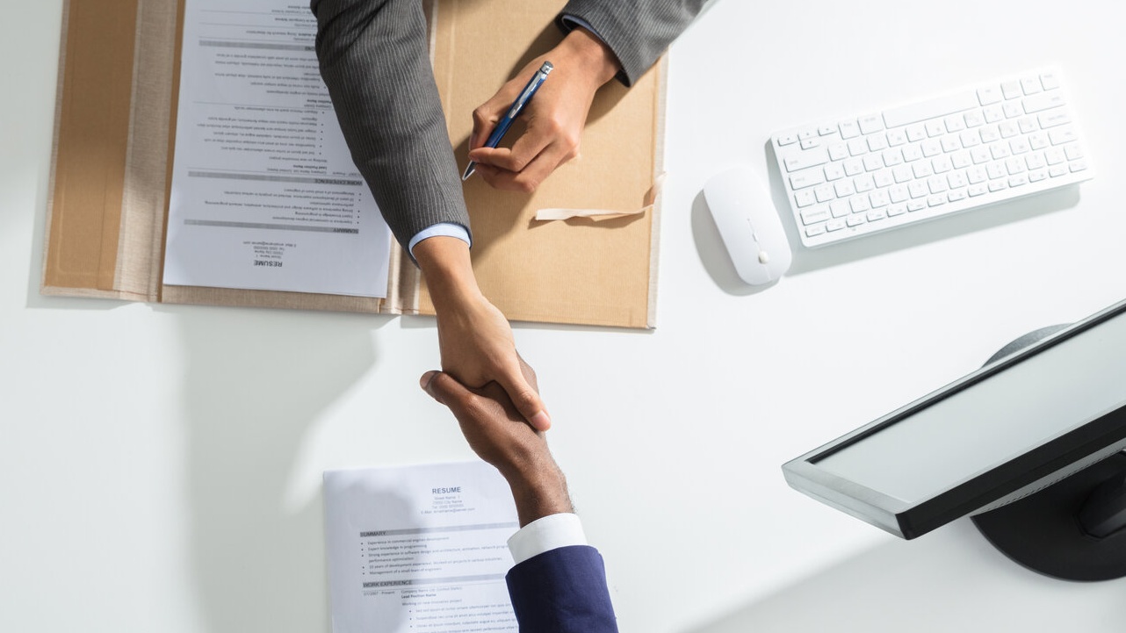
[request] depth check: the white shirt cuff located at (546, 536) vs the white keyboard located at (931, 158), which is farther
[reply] The white keyboard.
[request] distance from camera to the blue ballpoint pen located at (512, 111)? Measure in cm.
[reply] 86.5 cm.
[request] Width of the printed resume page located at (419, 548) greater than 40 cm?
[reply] No.
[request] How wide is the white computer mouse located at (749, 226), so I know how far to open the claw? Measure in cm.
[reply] 5.7 cm.
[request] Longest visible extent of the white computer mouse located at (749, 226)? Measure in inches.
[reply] 4.5 in.
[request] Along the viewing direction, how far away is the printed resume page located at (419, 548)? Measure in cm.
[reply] 87.5 cm.
